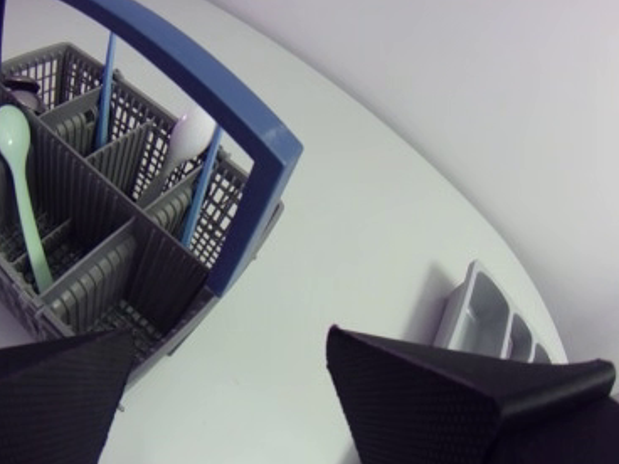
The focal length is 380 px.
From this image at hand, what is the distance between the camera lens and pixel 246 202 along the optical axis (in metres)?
0.141

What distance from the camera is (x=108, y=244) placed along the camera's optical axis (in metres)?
0.185

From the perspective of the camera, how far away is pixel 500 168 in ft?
2.103

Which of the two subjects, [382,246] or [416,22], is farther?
[416,22]

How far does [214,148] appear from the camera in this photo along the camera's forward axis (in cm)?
23.3

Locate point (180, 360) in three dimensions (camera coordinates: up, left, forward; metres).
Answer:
(-0.099, 0.095, 0.268)

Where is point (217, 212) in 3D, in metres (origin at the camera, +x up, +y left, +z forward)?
(0.013, 0.061, 0.252)

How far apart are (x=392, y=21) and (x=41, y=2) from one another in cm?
58.3

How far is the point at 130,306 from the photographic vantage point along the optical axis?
244mm

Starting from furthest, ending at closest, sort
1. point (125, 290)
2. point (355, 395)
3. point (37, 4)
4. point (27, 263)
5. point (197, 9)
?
point (197, 9), point (37, 4), point (125, 290), point (27, 263), point (355, 395)

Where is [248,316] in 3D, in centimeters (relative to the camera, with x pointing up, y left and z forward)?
(-7.3, 5.1, 31.9)

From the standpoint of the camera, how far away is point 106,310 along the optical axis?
22.8 cm

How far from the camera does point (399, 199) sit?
0.549 meters

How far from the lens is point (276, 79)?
572 mm

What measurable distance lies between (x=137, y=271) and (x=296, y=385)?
0.169m

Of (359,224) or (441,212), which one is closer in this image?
(359,224)

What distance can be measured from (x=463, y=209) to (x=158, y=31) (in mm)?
631

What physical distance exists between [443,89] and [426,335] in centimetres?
41.8

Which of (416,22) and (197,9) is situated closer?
(416,22)

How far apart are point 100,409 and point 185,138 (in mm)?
189

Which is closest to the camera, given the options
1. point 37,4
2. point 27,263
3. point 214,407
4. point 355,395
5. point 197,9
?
point 355,395

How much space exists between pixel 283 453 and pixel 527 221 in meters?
0.633

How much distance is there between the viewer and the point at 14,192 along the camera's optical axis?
0.210 metres
